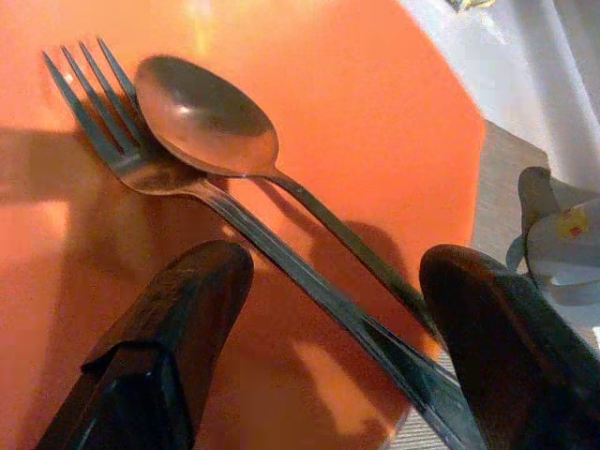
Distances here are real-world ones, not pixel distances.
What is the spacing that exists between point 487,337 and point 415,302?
0.102 ft

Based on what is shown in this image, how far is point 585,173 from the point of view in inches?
12.22

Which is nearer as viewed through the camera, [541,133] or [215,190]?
[215,190]

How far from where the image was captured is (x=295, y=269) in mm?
107

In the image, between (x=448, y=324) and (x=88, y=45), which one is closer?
(x=448, y=324)

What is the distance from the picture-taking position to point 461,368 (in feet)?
0.27

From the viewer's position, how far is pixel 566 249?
0.23 meters

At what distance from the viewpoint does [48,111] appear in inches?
4.32

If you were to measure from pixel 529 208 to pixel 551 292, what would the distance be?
0.06 metres

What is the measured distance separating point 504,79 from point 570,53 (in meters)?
0.07

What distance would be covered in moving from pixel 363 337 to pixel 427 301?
19 millimetres

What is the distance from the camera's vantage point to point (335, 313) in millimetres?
102

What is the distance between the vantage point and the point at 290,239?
0.13 metres

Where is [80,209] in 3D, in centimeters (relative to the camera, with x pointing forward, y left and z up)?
(10.7, 6.3, 0.4)

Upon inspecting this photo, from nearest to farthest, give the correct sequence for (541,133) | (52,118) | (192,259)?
(192,259), (52,118), (541,133)

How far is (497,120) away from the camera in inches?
11.67

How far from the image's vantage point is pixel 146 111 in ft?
0.38

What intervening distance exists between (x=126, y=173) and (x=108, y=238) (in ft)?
0.07

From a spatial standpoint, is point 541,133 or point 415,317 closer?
point 415,317

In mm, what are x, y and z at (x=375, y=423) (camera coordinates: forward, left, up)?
(99, -19, -52)

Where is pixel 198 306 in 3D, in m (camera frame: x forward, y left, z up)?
(0.070, 0.020, -0.015)

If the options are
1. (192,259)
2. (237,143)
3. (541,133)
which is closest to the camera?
(192,259)

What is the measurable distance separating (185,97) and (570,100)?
34.7 centimetres
